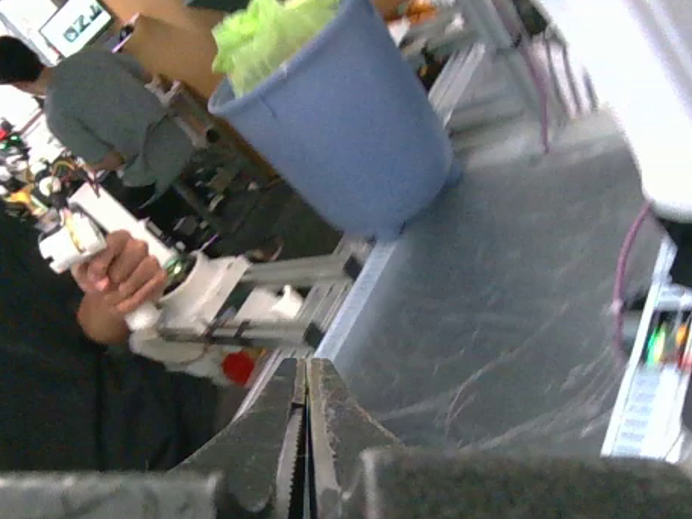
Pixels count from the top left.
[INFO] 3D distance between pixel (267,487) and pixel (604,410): 0.460 metres.
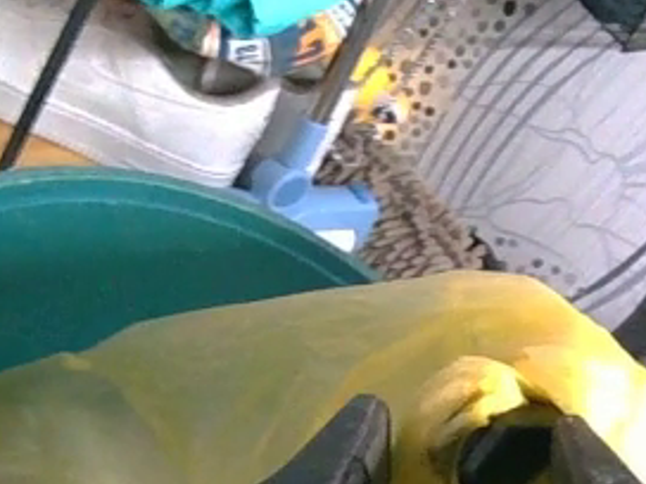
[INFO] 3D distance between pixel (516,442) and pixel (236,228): 0.218 metres.
